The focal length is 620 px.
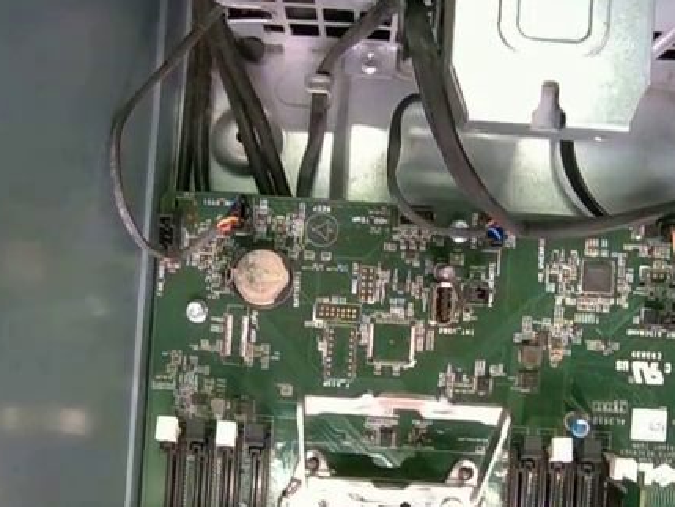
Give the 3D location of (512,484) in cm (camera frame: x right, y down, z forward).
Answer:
(6.3, 8.4, 21.9)

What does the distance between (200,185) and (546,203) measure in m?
0.14

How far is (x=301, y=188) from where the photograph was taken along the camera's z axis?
244 mm

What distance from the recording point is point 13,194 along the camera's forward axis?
143mm

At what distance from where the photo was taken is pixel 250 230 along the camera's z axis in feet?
0.75

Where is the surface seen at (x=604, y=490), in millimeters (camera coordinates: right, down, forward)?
(94, 83, 210)

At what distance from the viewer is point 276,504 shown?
223 mm

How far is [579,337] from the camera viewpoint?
0.733 ft

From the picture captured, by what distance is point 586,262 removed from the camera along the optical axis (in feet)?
0.74

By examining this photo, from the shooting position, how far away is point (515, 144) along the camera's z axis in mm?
242

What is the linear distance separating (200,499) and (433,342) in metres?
0.10

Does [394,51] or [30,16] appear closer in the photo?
[30,16]

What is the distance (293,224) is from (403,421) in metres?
0.08

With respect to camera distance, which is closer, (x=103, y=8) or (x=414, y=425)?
(x=103, y=8)

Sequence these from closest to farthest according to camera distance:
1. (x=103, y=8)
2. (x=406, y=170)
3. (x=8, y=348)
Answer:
1. (x=8, y=348)
2. (x=103, y=8)
3. (x=406, y=170)

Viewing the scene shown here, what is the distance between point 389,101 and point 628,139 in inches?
3.73

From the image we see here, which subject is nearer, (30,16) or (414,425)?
(30,16)

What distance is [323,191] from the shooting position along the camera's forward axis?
24.7 centimetres

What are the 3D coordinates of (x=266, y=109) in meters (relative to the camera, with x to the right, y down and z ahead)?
(-0.028, -0.057, 0.252)

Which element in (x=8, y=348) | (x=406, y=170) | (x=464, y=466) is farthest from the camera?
(x=406, y=170)

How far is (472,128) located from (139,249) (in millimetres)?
127

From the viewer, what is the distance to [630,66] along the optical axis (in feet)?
0.48
